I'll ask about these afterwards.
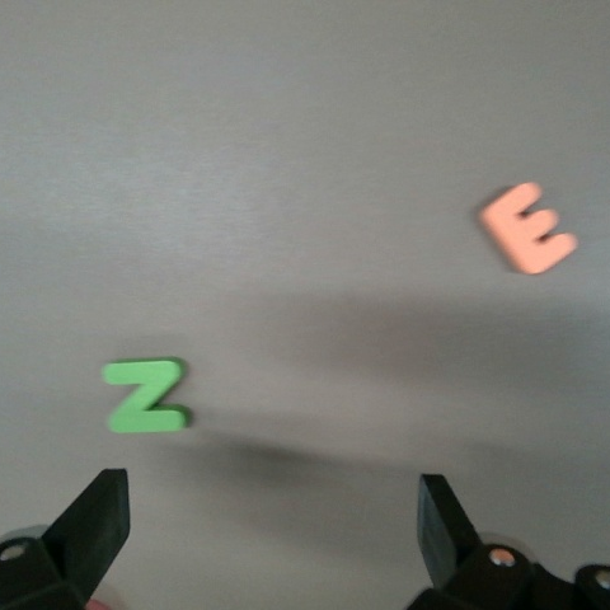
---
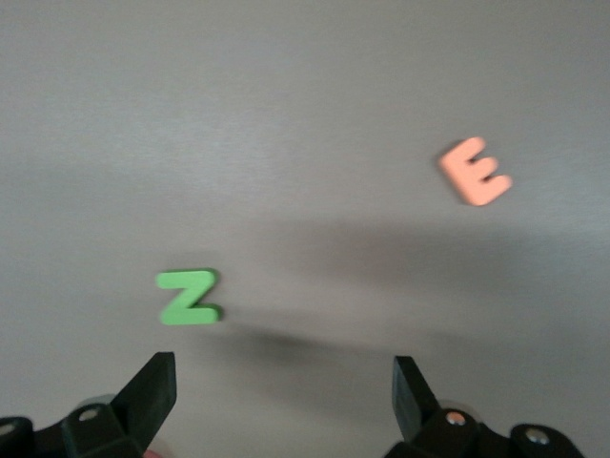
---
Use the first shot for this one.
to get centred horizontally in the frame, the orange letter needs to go left.
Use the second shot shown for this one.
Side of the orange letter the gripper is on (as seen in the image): left
